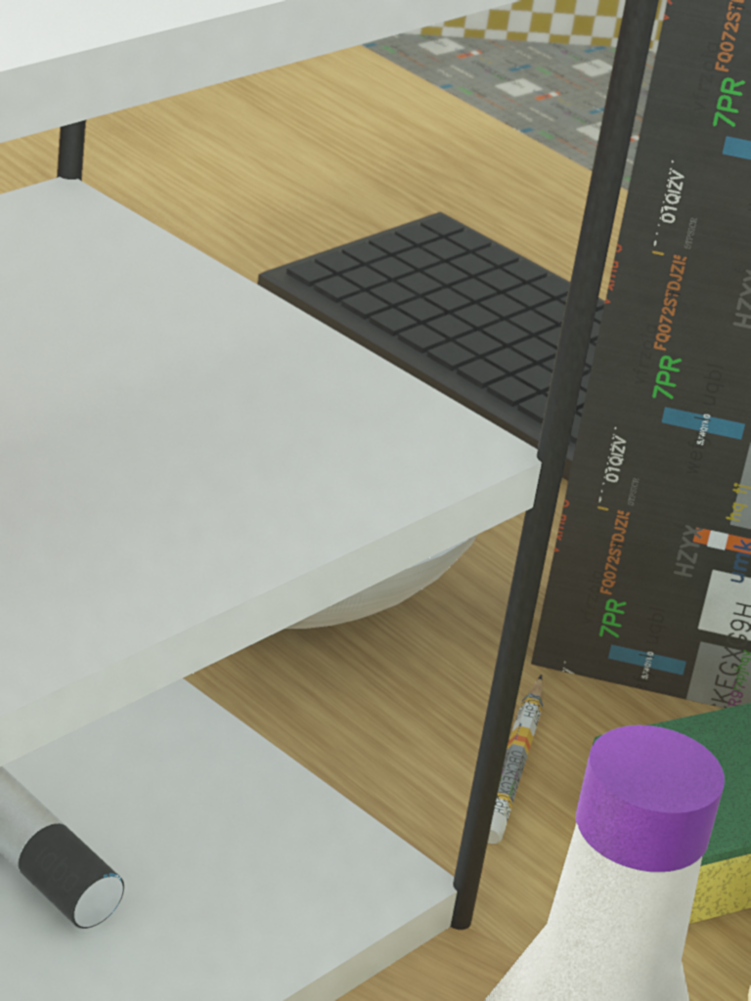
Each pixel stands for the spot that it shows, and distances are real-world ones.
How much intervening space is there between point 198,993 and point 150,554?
0.568 feet

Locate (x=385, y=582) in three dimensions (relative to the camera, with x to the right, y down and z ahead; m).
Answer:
(0.004, 0.030, 0.903)

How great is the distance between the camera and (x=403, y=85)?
1.427 metres

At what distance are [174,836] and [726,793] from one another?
193 millimetres

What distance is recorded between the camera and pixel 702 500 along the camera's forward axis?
2.955 feet

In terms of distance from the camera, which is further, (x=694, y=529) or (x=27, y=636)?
(x=694, y=529)

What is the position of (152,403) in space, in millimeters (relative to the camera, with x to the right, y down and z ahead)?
(-66, -29, 721)

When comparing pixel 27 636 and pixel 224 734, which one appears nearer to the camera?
pixel 27 636

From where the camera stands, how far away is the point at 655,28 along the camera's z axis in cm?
348.6

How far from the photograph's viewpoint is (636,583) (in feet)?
3.035

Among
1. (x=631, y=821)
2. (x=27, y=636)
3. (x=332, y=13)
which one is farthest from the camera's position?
(x=27, y=636)

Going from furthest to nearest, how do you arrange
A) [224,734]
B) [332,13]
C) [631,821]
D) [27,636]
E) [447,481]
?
[224,734] > [447,481] > [27,636] > [332,13] > [631,821]

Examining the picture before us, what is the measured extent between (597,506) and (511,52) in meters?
2.593

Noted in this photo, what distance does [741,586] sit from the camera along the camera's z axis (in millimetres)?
916

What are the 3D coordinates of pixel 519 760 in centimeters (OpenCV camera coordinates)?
(5.3, 9.5, 89.1)

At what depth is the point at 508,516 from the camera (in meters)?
0.722

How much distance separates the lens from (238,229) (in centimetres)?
124.1

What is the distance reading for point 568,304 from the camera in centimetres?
69.4

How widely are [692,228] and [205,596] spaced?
284 mm

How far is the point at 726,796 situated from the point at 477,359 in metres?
0.338

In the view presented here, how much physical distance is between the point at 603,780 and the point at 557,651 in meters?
0.423

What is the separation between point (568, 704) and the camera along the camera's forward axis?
937mm

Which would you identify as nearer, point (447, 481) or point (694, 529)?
point (447, 481)
